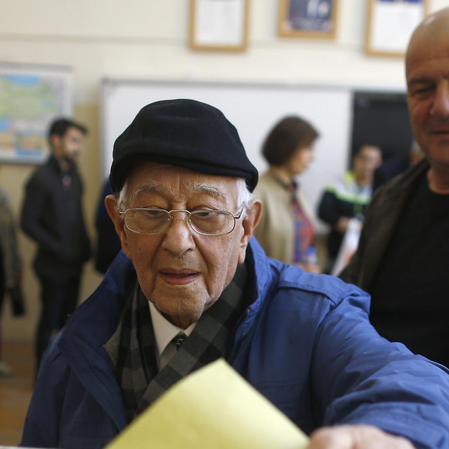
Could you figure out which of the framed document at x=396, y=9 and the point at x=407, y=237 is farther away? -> The framed document at x=396, y=9 is further away.
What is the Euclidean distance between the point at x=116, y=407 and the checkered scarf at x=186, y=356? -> Roughly 11.2 centimeters in a straight line.
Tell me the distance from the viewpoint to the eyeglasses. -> The eyeglasses sits about 98.0 centimeters away.
